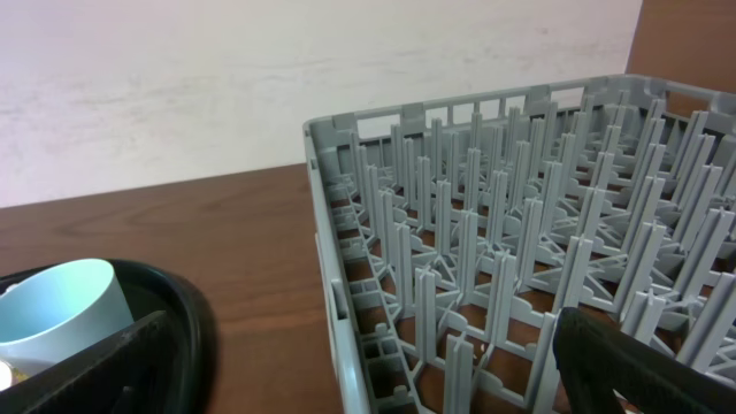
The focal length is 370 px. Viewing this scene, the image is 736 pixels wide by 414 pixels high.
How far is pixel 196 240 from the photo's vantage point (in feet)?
1.47

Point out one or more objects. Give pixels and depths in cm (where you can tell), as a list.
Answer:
- blue cup (63,304): 25.9 cm
- rack wall (346,289)

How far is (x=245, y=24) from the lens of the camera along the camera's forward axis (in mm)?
503

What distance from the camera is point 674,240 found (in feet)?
1.10

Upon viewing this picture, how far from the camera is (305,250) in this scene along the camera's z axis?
41.1 cm

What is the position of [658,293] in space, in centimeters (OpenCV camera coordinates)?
(22.7, 6.8, 28.5)

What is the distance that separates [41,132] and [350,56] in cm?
45.8

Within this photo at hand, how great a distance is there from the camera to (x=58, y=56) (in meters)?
0.49

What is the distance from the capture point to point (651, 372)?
6.0cm

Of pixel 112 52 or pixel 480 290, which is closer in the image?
pixel 480 290

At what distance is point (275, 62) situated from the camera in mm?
532

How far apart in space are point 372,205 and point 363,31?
0.28 metres

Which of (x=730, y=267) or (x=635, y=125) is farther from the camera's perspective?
(x=635, y=125)

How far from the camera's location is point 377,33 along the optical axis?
53.5cm

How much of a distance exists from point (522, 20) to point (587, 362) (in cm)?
60.8

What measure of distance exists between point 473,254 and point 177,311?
0.26 metres

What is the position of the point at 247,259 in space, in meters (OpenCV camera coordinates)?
(-0.127, 0.059, 0.406)

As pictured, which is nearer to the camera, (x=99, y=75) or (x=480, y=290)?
(x=480, y=290)
